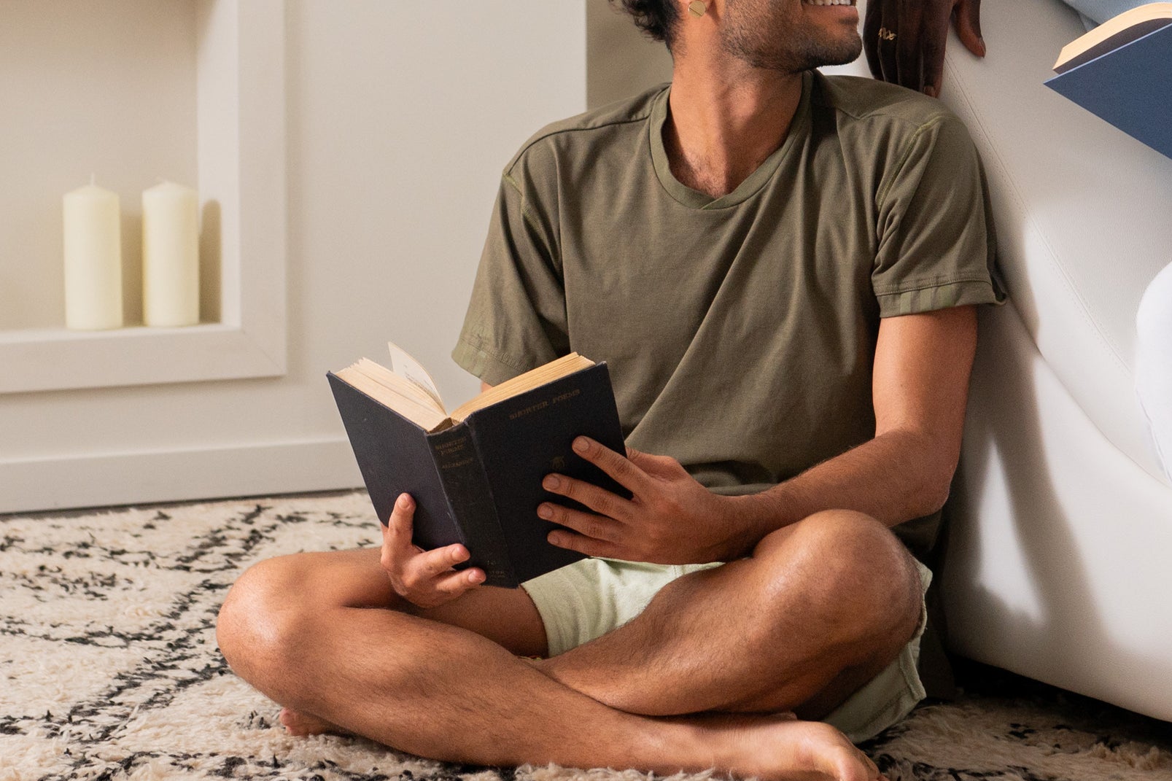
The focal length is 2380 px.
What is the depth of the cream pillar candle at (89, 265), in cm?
312.1
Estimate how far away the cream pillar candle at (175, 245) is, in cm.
313.7
